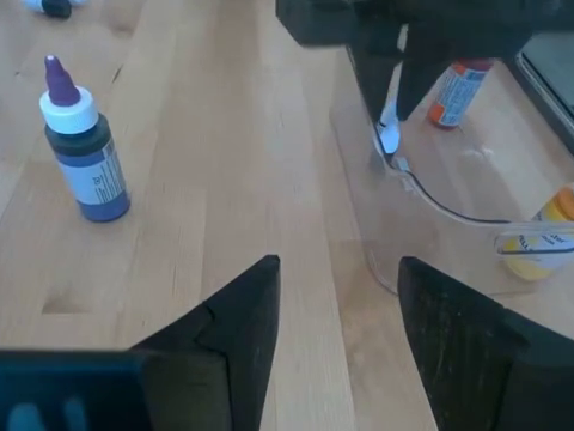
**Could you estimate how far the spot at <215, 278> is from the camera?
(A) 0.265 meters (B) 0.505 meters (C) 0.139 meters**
A

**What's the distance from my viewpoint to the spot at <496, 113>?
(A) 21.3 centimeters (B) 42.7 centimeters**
B

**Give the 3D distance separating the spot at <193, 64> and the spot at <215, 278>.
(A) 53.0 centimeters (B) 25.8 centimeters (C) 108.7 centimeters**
B

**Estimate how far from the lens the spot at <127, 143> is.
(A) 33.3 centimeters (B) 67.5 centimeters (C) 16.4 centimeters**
A

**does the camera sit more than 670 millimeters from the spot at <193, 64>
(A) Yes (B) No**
B

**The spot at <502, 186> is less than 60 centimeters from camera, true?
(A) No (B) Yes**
B

